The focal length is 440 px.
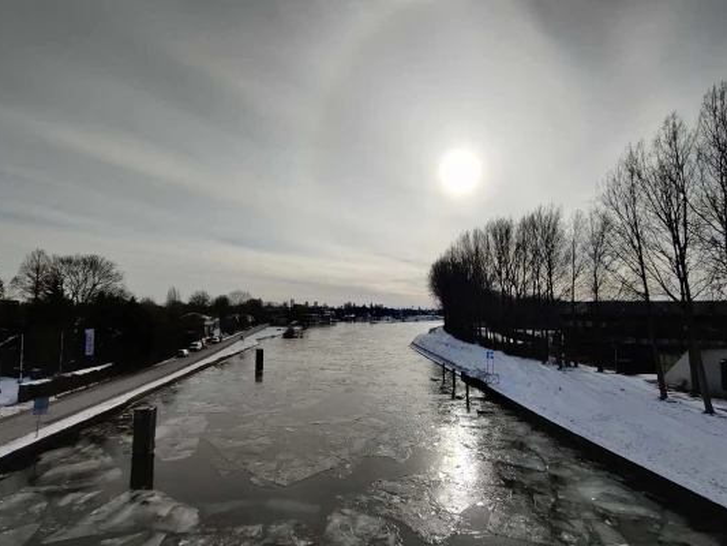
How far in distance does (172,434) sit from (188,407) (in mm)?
5127

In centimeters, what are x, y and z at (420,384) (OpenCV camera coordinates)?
(412, 804, 3168)

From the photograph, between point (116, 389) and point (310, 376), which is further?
point (310, 376)

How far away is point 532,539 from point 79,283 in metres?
67.8

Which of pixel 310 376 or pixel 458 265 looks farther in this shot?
pixel 458 265

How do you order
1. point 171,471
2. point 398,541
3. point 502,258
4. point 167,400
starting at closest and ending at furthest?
point 398,541, point 171,471, point 167,400, point 502,258

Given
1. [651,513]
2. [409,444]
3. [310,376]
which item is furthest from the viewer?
[310,376]

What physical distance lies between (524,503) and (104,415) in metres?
17.8

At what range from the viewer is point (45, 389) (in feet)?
69.8

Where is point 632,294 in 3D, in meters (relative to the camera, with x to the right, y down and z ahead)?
(14.40, 1.15, 23.74)

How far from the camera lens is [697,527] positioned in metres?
10.5

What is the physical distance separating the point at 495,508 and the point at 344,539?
13.8ft

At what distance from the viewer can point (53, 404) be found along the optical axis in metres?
20.2

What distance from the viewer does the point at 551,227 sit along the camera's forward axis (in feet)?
122

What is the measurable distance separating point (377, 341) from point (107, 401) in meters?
57.7

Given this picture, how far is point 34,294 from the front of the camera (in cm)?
5188

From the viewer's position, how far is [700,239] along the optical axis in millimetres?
18295

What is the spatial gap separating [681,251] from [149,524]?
2261 cm

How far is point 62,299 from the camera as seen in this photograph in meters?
37.6

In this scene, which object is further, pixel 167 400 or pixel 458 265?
pixel 458 265

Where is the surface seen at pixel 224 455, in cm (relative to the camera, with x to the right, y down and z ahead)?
(-479, 628, 1504)

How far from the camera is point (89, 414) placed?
1889 centimetres

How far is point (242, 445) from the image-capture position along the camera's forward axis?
1612 cm
